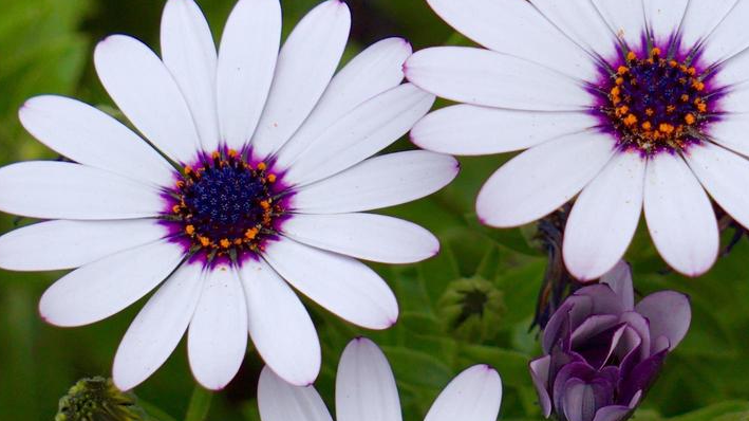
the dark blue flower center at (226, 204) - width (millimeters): 14
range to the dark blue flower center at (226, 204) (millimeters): 284
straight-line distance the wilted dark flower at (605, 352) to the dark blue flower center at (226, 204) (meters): 0.050
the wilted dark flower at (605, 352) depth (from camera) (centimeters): 27.6
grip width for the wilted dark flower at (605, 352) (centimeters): 2.0
